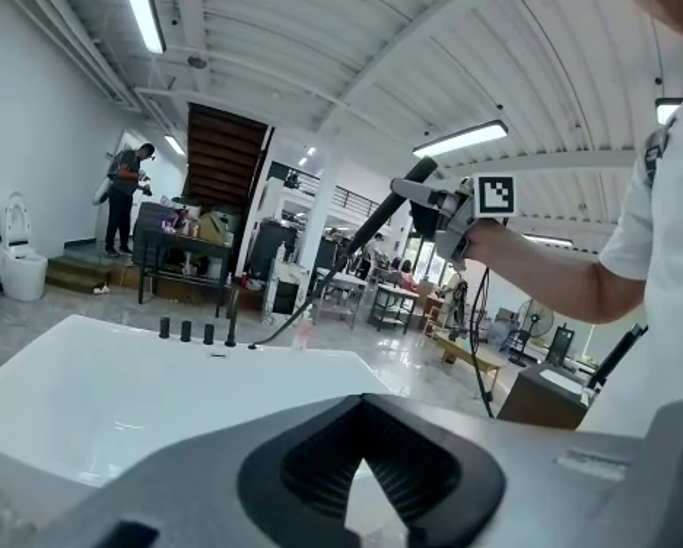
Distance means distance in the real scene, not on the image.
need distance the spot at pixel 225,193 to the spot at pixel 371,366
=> 4.43 metres.
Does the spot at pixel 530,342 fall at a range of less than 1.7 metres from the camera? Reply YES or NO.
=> NO.
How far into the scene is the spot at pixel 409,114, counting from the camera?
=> 2.26 metres.
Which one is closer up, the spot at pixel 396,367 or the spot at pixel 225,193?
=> The spot at pixel 396,367.
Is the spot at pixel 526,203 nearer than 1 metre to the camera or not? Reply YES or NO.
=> NO.
